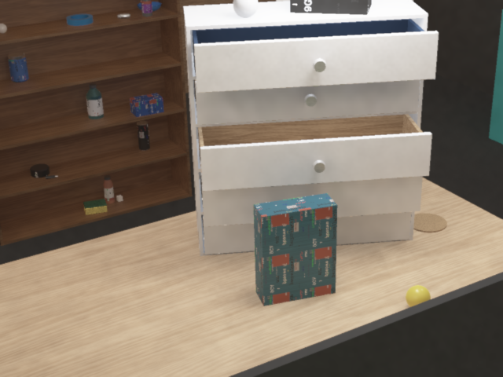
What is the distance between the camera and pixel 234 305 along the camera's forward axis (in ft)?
5.890

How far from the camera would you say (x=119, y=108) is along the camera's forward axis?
3.786m

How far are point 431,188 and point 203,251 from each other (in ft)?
2.321

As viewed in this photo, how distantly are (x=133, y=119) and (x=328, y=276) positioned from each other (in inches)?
80.29

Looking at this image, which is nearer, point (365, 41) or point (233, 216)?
point (365, 41)

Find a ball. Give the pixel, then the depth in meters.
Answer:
[416, 295], 1.734 meters

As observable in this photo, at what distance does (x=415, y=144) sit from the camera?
179.0 centimetres

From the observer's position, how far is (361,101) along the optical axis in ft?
6.080

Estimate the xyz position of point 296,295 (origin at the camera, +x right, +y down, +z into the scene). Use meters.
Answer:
(0.099, 0.234, 1.803)

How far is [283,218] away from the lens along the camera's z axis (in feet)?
5.617

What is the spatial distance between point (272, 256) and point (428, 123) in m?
3.190

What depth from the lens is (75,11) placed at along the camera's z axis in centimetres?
356.2

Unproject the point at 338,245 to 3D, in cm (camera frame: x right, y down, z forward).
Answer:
(21.2, 13.9, 202.1)

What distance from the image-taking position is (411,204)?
6.246 ft

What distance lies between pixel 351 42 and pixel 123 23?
6.478 ft

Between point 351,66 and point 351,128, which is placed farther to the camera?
point 351,128

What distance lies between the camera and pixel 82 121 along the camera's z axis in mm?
3652

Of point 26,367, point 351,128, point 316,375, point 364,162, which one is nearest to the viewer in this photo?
point 316,375

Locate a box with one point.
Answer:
(295, 248)
